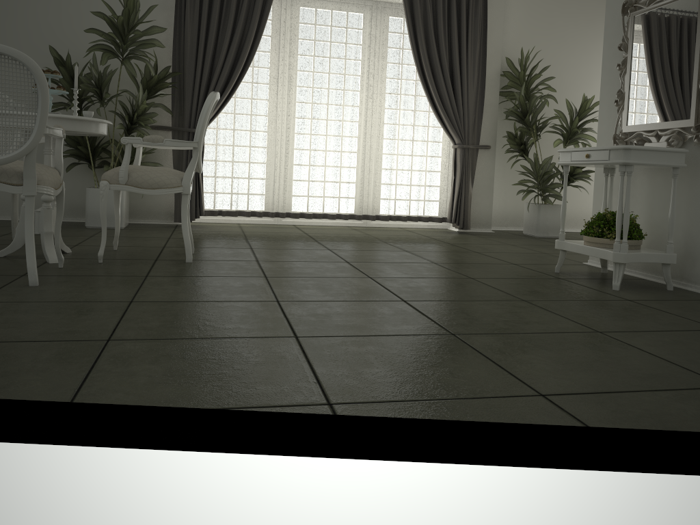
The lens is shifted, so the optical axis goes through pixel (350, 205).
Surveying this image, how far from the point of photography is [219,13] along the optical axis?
233 inches

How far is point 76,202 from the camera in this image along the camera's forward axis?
586 centimetres

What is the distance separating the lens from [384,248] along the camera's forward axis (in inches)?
190

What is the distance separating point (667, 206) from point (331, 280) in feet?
6.96

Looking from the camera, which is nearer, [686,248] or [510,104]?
[686,248]

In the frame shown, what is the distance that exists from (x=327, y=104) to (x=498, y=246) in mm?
2294

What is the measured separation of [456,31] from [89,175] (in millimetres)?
3984

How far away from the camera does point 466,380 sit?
68.0 inches

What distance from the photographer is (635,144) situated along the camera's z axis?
3.91 metres

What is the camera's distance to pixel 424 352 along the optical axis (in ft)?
6.52

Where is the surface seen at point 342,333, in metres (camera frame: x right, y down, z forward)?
(-0.03, 0.46, 2.17)

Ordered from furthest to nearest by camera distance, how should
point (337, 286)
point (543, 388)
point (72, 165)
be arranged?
point (72, 165) > point (337, 286) > point (543, 388)

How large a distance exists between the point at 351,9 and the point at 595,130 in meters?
3.39

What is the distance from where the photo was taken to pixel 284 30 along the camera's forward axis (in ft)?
20.1

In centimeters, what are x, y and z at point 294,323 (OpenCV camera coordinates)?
(-21, 45, 229)

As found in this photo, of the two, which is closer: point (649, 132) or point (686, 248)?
point (686, 248)

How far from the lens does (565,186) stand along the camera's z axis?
389 centimetres

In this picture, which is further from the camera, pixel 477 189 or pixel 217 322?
pixel 477 189

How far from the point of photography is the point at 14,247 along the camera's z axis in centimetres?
354

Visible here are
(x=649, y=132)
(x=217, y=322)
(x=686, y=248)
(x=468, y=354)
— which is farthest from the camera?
(x=649, y=132)

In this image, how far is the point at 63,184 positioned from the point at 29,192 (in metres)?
0.47

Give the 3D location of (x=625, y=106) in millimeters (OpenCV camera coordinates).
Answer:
(1821, -650, 3986)

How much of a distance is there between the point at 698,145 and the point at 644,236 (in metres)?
0.60
